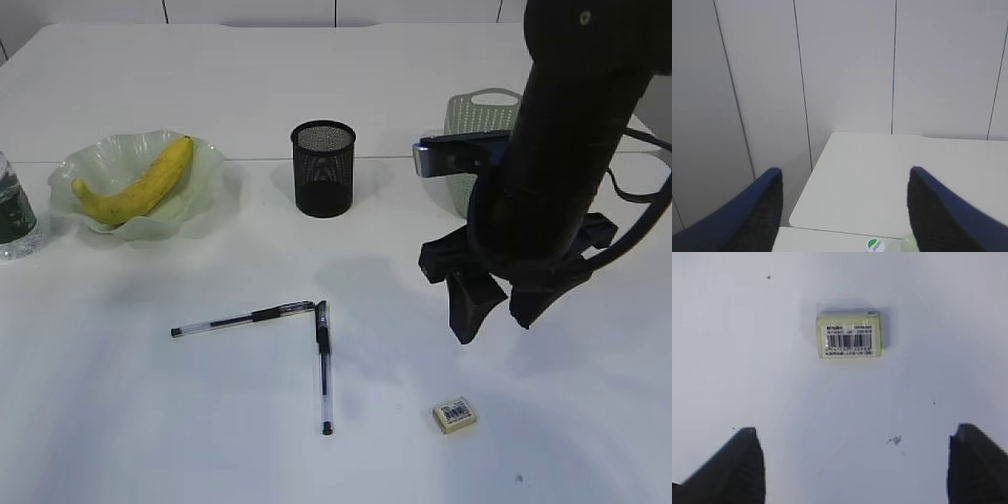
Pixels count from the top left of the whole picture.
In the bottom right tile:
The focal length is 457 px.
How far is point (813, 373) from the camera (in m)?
0.251
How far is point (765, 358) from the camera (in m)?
0.250
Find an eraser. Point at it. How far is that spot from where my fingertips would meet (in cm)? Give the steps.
Where the fingertips would meet: at (852, 438), depth ≈ 12.1 cm
Eraser: at (850, 336), depth ≈ 22.9 cm
Ahead = object depth - fingertip depth = 22.9 - 12.1 = 10.8 cm
Right of the fingertips ≈ -0.2 cm
Down from the fingertips ≈ -2.8 cm
Total distance = √(ahead² + right² + down²) = √(10.8² + (-0.2)² + (-2.8)²) = 11.2 cm
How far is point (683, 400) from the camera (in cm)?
26.5
